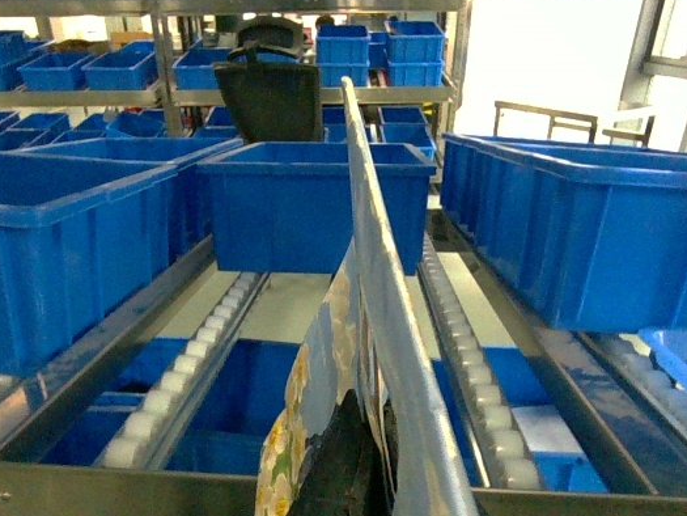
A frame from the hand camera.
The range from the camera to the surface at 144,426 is 417 millimetres.
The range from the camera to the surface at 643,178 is 480 millimetres.
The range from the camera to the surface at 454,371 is 560 millimetres.
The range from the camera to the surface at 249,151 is 955 millimetres.
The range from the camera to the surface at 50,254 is 462 millimetres.
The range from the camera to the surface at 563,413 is 466 millimetres.
